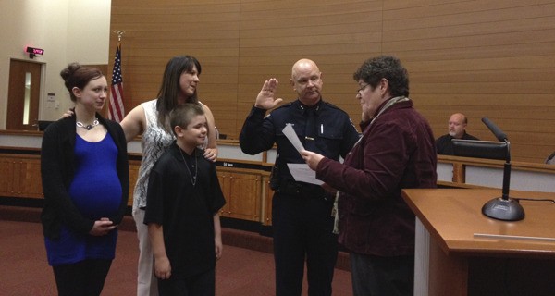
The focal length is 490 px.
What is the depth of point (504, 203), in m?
1.225
